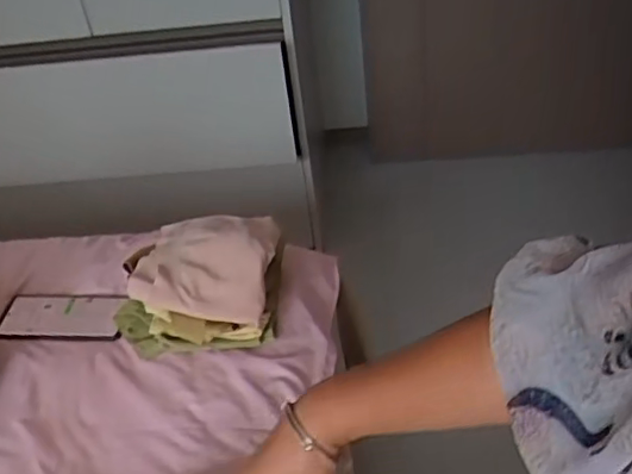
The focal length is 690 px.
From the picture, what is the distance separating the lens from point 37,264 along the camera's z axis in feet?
3.252

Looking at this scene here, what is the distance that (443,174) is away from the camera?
2.019m

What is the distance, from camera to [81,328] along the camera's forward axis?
886mm

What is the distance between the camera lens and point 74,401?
78.3cm

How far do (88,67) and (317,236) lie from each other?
716mm

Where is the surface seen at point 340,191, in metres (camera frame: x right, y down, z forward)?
(0.069, -0.126, 1.894)

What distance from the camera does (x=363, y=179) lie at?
194.1 cm

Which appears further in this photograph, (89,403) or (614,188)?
(614,188)

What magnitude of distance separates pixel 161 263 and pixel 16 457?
25.6 centimetres

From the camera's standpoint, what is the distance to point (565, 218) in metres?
2.040

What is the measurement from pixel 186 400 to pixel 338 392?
325 millimetres

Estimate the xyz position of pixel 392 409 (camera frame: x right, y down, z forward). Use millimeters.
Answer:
(53, 120, 480)

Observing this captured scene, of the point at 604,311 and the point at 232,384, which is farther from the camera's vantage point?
the point at 232,384

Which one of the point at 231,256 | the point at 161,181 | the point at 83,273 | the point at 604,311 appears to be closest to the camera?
the point at 604,311

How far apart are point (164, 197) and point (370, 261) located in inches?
25.19

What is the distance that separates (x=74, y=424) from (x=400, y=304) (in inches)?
54.14

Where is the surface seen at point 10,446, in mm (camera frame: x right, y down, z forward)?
(-326, 223, 739)

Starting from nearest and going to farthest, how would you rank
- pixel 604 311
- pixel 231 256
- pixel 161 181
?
1. pixel 604 311
2. pixel 231 256
3. pixel 161 181

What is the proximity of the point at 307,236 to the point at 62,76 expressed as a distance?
0.708 metres

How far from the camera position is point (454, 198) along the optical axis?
6.685 ft

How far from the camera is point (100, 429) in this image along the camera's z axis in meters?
0.751

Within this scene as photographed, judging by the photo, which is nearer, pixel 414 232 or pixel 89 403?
pixel 89 403

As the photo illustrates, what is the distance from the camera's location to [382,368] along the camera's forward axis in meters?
0.496
